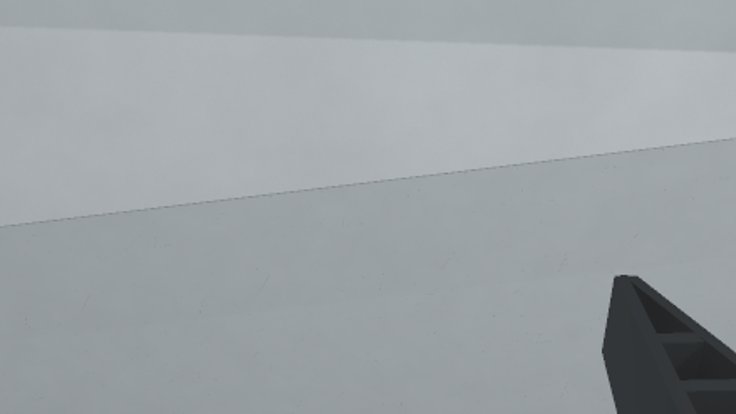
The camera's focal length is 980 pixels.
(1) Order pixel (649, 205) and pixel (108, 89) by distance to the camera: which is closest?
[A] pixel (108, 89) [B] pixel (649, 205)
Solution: A
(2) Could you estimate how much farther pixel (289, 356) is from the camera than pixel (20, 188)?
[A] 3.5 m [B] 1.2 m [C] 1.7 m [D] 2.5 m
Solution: B
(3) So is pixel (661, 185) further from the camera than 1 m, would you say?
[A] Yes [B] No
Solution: A
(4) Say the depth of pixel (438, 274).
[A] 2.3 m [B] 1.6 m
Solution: B
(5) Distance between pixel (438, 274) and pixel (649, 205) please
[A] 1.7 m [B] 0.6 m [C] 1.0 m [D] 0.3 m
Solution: D
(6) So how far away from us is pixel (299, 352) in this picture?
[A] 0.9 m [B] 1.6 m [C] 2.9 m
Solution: B
